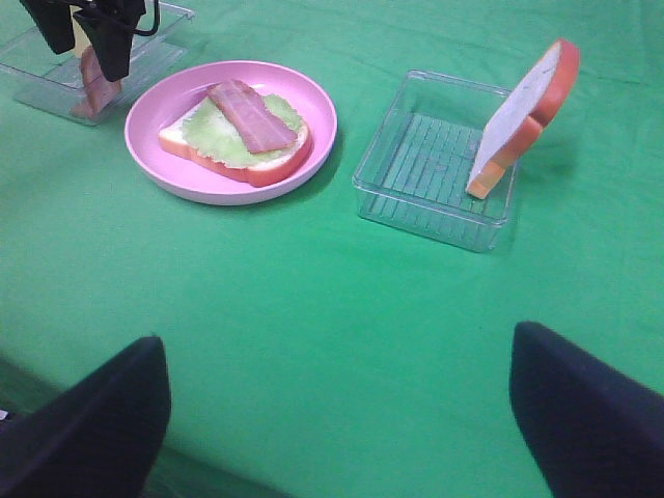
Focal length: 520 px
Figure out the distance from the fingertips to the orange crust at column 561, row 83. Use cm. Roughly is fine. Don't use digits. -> Thirty-seven centimetres.
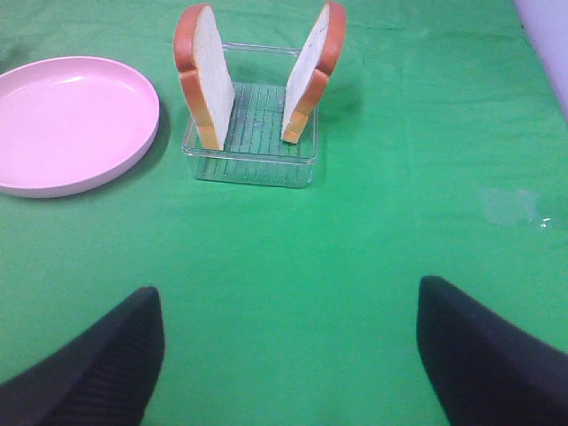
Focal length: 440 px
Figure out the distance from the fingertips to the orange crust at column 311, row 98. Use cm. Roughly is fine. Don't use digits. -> Thirty-six centimetres.
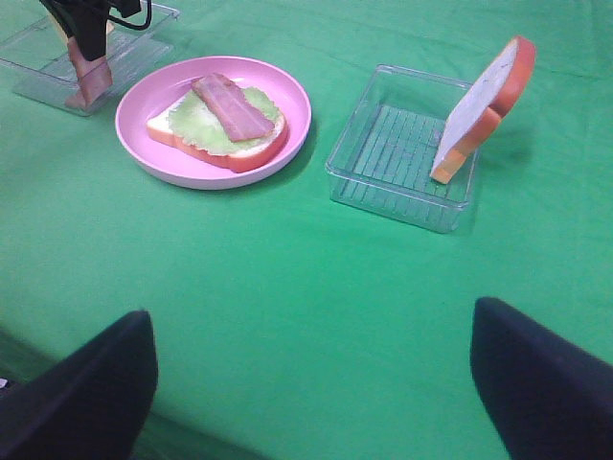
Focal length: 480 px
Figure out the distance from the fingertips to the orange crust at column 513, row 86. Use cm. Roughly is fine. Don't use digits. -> Thirty-six centimetres.
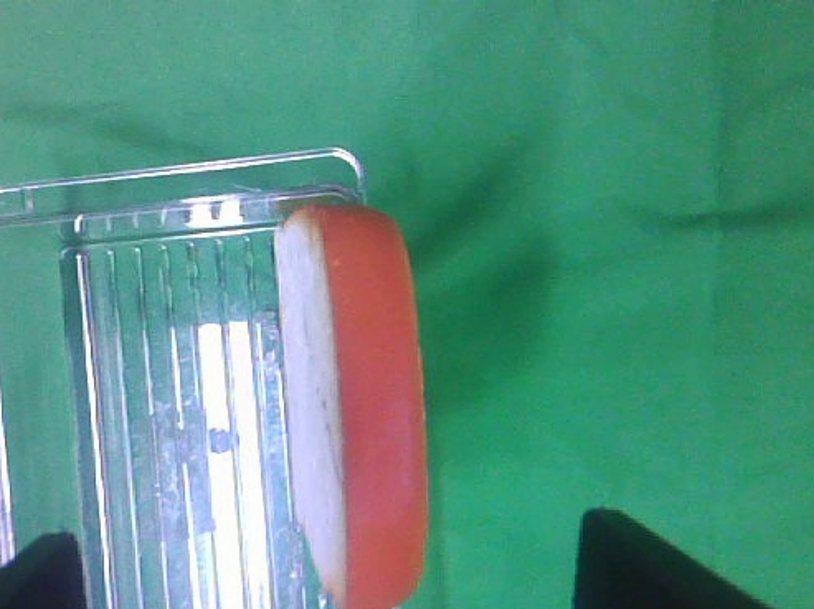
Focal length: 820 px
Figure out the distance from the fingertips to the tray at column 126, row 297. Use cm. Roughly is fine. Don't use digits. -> Twenty-three centimetres.
